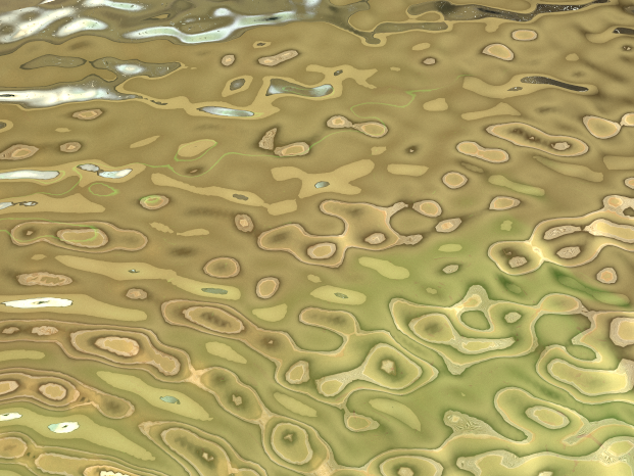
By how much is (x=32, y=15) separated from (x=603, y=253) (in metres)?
0.62

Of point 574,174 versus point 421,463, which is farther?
point 574,174

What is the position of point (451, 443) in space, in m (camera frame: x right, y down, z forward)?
(0.09, 0.15, 0.66)

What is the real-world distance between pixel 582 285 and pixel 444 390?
16 centimetres

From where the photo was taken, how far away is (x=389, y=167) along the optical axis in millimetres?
825

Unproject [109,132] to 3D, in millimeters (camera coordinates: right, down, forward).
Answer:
(-195, -99, 838)

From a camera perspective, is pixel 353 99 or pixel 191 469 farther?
pixel 353 99

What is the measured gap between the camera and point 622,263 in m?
0.77

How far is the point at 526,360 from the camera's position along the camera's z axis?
27.9 inches

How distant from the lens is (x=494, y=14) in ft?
3.17

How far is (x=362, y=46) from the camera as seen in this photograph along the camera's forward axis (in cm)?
93

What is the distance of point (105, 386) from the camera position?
2.20ft

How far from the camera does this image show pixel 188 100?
868mm

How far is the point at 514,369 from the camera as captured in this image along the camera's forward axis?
70 centimetres

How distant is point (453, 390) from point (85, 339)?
283 millimetres

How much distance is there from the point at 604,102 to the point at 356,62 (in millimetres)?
241

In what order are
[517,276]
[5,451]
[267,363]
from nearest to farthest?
[5,451] < [267,363] < [517,276]

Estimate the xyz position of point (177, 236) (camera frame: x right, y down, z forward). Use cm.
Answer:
(-12, 0, 76)

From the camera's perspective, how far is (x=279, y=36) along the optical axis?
93cm

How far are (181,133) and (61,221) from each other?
0.48 feet

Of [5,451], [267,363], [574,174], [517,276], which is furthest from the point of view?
[574,174]

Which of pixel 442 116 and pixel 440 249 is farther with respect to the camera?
pixel 442 116

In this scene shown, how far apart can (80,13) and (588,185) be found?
21.4 inches
